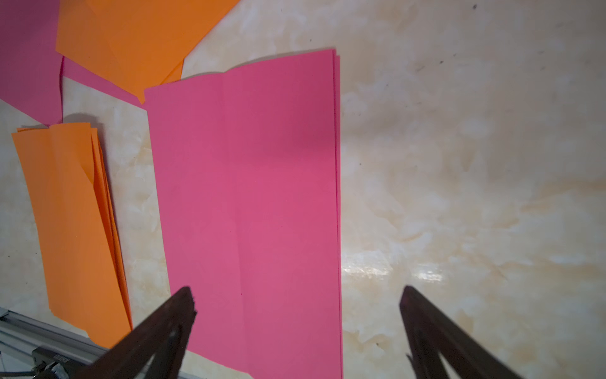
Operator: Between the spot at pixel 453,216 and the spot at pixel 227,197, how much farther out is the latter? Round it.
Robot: approximately 6 cm
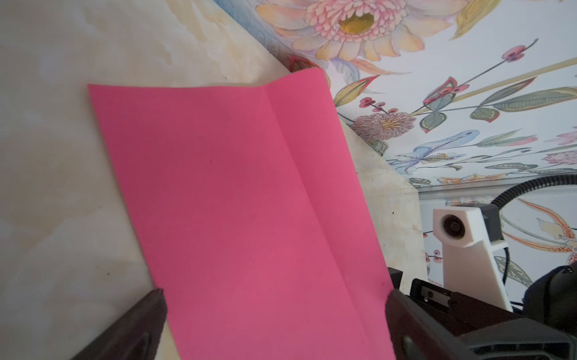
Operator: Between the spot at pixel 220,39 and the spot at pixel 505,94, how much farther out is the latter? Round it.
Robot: approximately 11 cm
